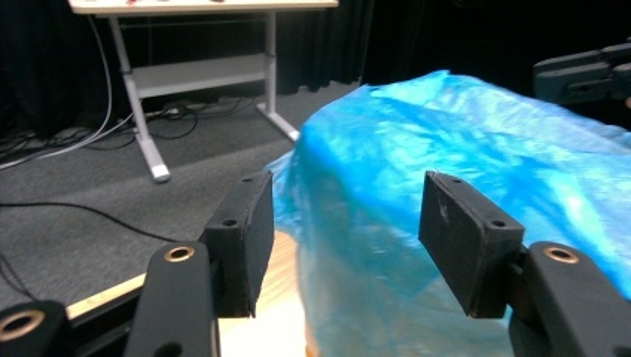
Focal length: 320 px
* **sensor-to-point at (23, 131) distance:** 1.60 m
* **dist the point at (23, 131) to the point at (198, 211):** 1.06 m
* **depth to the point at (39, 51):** 1.44 m
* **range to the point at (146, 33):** 1.62 m
